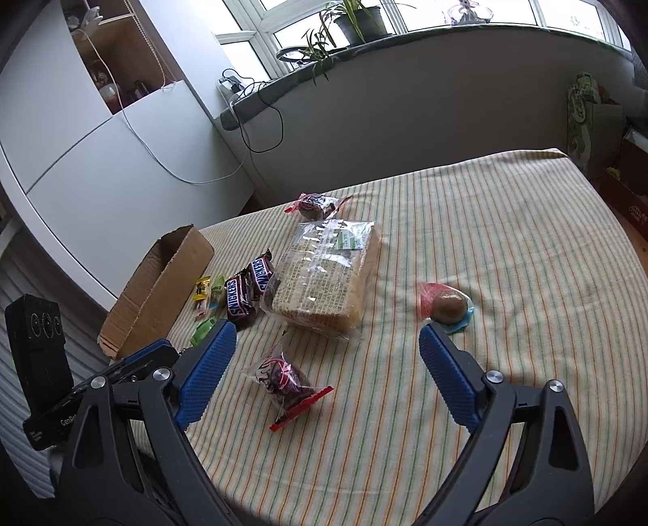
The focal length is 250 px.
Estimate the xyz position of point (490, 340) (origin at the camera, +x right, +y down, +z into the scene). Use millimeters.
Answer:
(117, 60, 141)

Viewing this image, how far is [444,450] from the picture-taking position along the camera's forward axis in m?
0.107

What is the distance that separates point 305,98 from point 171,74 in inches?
19.57

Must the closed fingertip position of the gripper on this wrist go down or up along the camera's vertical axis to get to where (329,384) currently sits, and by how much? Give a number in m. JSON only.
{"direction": "down", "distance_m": 0.064}

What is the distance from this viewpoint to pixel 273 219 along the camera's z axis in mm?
392

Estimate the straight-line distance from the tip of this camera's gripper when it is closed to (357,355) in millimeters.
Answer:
74

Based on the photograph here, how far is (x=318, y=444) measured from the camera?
0.143 meters

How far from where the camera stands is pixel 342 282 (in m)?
0.202

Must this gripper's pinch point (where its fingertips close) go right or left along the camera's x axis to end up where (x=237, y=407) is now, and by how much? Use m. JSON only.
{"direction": "left", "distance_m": 0.082}

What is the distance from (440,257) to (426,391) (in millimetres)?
120

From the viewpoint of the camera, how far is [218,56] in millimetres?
699

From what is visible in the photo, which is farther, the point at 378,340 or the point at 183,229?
the point at 183,229

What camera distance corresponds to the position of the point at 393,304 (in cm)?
20.3

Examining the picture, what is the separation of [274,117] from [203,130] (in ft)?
0.817

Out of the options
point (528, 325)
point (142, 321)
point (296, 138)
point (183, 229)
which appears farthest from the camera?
point (296, 138)

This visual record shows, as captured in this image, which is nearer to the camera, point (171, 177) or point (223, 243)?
point (223, 243)

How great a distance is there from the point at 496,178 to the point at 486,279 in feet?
0.482

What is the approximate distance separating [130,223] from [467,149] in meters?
0.912

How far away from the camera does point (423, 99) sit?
0.522m

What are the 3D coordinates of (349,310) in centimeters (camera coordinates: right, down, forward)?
(1.9, 4.3, 18.9)

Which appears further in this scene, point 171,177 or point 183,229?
point 171,177

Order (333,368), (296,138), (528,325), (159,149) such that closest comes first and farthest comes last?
(528,325)
(333,368)
(159,149)
(296,138)

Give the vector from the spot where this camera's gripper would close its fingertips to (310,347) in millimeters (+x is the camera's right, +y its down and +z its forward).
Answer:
(-14, 44, 78)

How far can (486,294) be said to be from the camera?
167 millimetres

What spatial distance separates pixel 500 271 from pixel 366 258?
0.399ft

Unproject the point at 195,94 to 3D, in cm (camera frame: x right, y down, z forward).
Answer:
(-44.1, -54.7, 63.5)

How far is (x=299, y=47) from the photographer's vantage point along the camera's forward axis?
89.3cm
